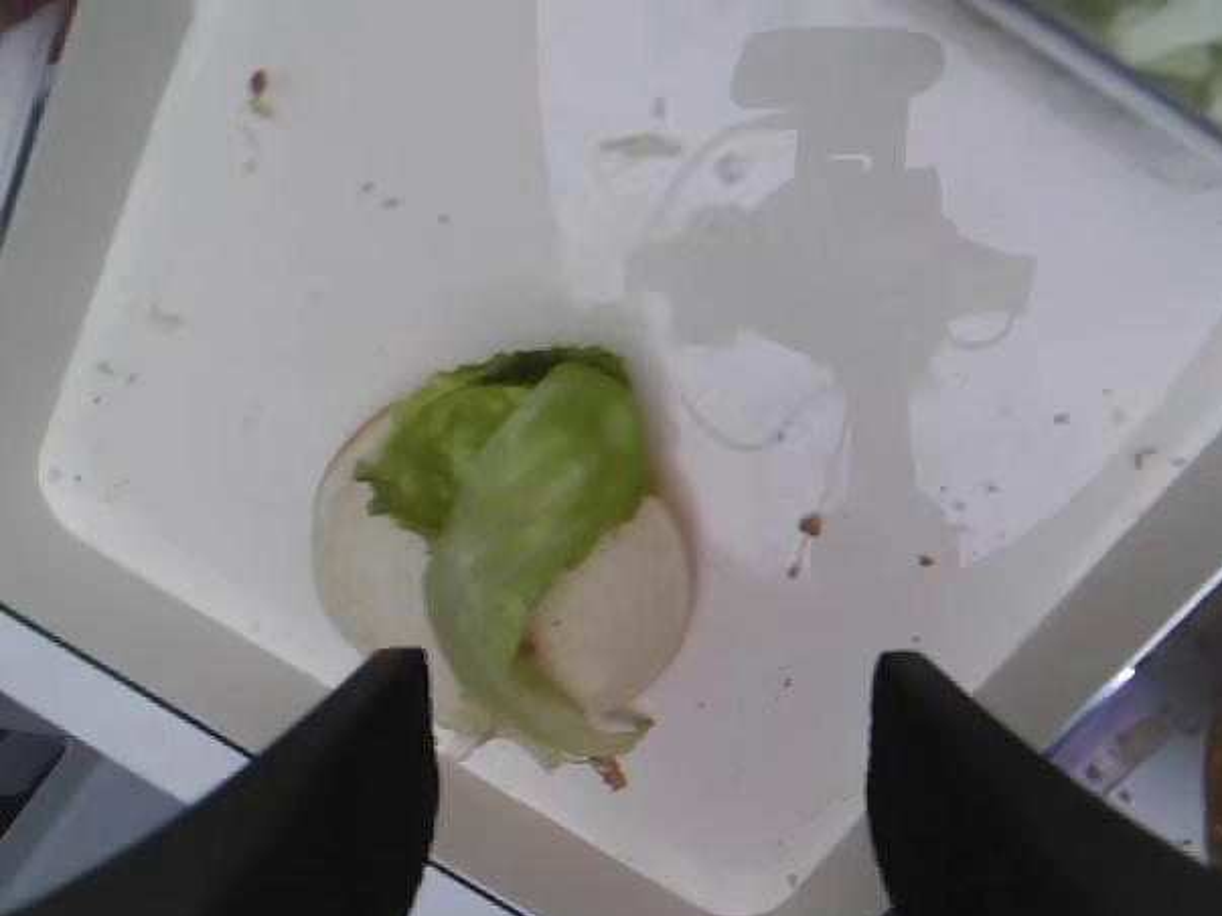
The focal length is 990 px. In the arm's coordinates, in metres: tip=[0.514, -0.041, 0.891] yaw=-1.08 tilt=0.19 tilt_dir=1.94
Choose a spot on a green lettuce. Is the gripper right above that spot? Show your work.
Green lettuce: pixel (527, 507)
Spot straight below the gripper: (747, 428)
Error right in the picture: about -0.042 m
Error up in the picture: about -0.009 m
Picture right, in the arm's axes = (cos(yaw), sin(yaw)) = (cos(-1.08), sin(-1.08)) = (0.471, -0.882)
Picture up, in the arm's axes = (-sin(yaw), cos(yaw)) = (0.882, 0.471)
Move = error right * picture right + error up * picture up = -0.042 * (0.471, -0.882) + (-0.009) * (0.882, 0.471) = (-0.028, 0.033) m
Goal = tip + move = (0.514, -0.041) + (-0.028, 0.033) = (0.486, -0.008) m
Length of the move = sqrt((-0.028)^2 + 0.033^2) = 0.043 m
Lined up (within 0.02 m)? 0.043 >= 0.02, so no
